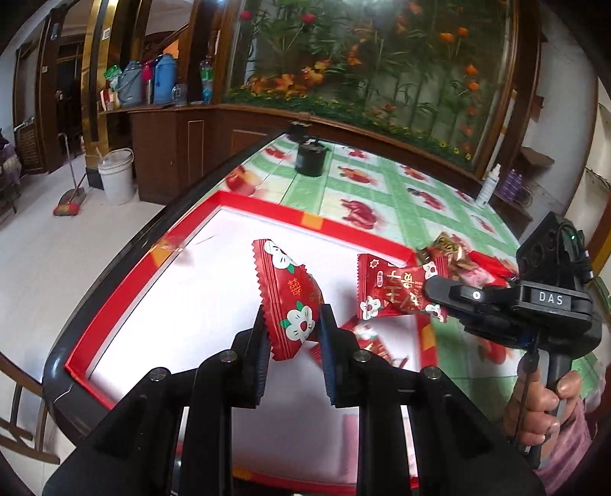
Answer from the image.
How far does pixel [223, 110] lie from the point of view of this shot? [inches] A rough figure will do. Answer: 48
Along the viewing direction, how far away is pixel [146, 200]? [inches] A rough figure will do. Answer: 60
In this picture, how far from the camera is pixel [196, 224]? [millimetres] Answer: 248
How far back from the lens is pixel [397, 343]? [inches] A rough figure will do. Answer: 8
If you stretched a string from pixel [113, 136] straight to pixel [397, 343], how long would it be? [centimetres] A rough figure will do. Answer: 220
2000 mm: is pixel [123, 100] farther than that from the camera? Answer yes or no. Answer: No
